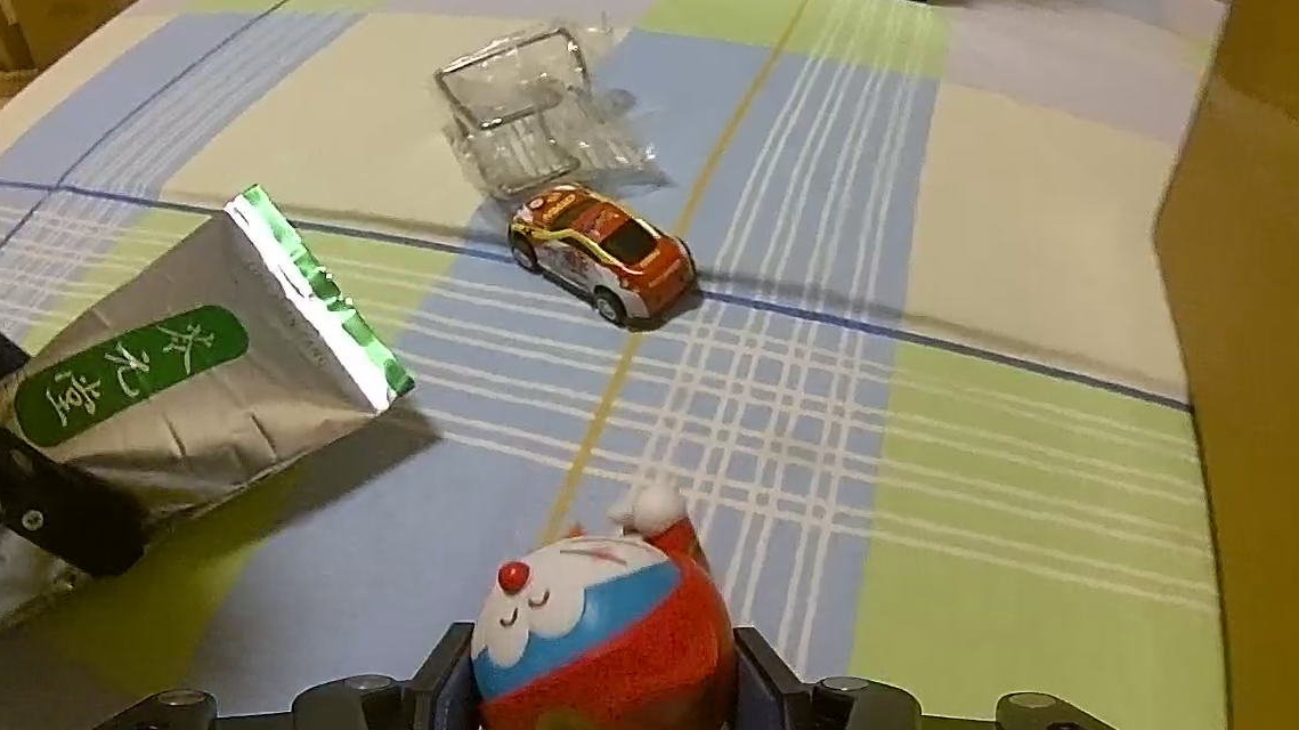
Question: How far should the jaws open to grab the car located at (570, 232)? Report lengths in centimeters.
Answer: 2.9 centimeters

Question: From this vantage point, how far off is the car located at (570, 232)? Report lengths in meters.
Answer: 0.252 meters

